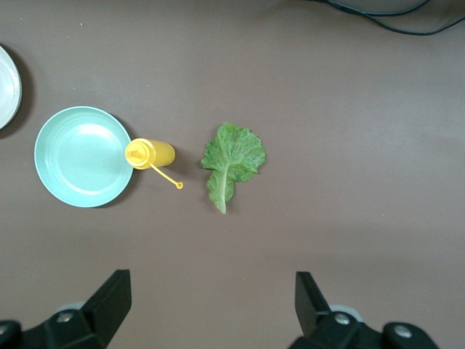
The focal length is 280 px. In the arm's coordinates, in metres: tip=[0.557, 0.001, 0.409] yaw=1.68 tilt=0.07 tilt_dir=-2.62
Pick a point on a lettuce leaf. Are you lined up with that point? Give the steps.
Lettuce leaf: pixel (235, 154)
Spot straight below the gripper: (232, 194)
Error right in the picture ≈ 0.006 m
Error up in the picture ≈ 0.080 m
Picture right, in the arm's axes = (cos(yaw), sin(yaw)) = (cos(1.68), sin(1.68)) = (-0.109, 0.994)
Picture up, in the arm's axes = (-sin(yaw), cos(yaw)) = (-0.994, -0.109)
Move = error right * picture right + error up * picture up = 0.006 * (-0.109, 0.994) + 0.080 * (-0.994, -0.109) = (-0.080, -0.003) m
Goal = tip + move = (0.557, 0.001) + (-0.080, -0.003) = (0.477, -0.002) m
Length of the move = sqrt((-0.080)^2 + (-0.003)^2) = 0.080 m
Lined up (within 0.02 m)? 0.080 >= 0.02, so no
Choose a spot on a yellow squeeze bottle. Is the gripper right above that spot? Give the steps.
Yellow squeeze bottle: pixel (144, 153)
Spot straight below the gripper: (232, 194)
Error right in the picture ≈ -0.127 m
Error up in the picture ≈ 0.081 m
Picture right, in the arm's axes = (cos(yaw), sin(yaw)) = (cos(1.68), sin(1.68)) = (-0.109, 0.994)
Picture up, in the arm's axes = (-sin(yaw), cos(yaw)) = (-0.994, -0.109)
Move = error right * picture right + error up * picture up = -0.127 * (-0.109, 0.994) + 0.081 * (-0.994, -0.109) = (-0.067, -0.135) m
Goal = tip + move = (0.557, 0.001) + (-0.067, -0.135) = (0.490, -0.134) m
Length of the move = sqrt((-0.067)^2 + (-0.135)^2) = 0.151 m
Lined up (within 0.02 m)? 0.151 >= 0.02, so no
